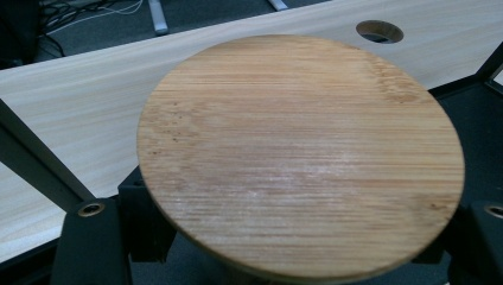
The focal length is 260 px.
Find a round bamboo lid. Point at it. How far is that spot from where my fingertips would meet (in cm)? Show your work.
Where the fingertips would meet: pixel (273, 159), depth ~ 11.4 cm
Round bamboo lid: pixel (300, 154), depth ~ 4.8 cm
Forward = object depth - fingertip depth = 4.8 - 11.4 = -6.6 cm
Right of the fingertips ~ 0.0 cm
Down from the fingertips ~ -0.5 cm
Distance = sqrt(forward**2 + right**2 + down**2) = sqrt((-6.6)**2 + 0.0**2 + (-0.5)**2) = 6.6 cm
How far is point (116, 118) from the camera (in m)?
0.201
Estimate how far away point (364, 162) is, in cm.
4.7
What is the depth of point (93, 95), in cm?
21.7
